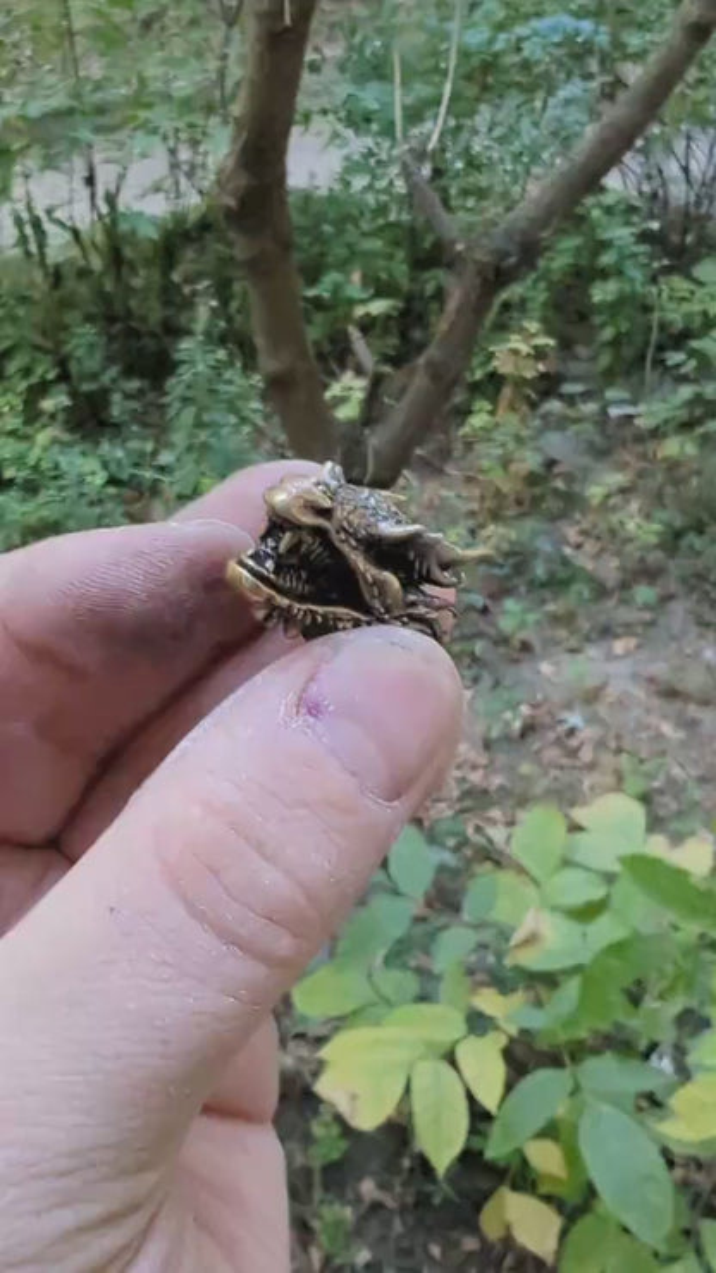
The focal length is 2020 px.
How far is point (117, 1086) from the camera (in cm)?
83.8
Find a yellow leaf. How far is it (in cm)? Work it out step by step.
Pixel: (364, 1089)
Edge pixels: (319, 1094), (405, 1086)
Size in the image = sqrt((405 - 319)^2 + (1094 - 1086)^2) = 86 px
Physical size: about 4.9 cm
Distance from the camera = focal length * physical size / size in the image = 2020 * 4.9 / 86 = 115.1 cm
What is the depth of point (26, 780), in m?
1.146
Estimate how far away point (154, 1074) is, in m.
0.845
